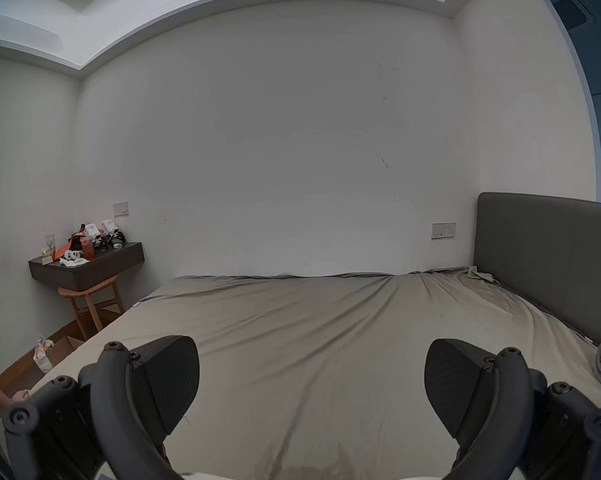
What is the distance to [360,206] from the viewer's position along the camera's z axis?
120.3 centimetres

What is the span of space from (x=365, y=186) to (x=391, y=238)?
33.7cm

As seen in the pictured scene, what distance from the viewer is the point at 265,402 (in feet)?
1.529

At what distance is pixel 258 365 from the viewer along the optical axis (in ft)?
1.982

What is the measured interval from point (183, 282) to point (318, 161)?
1068 mm

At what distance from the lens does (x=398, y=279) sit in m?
1.176

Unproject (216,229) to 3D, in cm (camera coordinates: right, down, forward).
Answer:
(-50.0, -6.2, 128.7)

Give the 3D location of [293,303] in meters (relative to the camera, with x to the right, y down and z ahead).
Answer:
(-0.033, 0.288, 0.998)

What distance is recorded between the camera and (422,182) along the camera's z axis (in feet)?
3.752

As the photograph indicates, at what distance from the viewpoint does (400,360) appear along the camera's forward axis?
57.5 cm

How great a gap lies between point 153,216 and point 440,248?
1854mm

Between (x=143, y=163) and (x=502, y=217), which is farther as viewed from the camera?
(x=143, y=163)

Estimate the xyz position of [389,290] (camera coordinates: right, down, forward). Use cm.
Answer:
(44.1, 25.7, 105.5)

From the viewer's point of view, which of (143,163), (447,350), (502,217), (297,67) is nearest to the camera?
(447,350)

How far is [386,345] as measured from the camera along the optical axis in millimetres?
660

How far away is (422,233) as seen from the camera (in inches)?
47.61

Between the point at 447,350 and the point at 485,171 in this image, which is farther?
the point at 485,171

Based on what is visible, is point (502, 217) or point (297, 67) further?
point (297, 67)

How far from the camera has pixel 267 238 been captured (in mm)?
1279

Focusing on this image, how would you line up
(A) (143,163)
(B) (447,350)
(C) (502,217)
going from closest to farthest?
(B) (447,350) → (C) (502,217) → (A) (143,163)

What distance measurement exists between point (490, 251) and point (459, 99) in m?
0.962

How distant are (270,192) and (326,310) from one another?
689 mm

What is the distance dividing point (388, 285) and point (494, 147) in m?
1.058
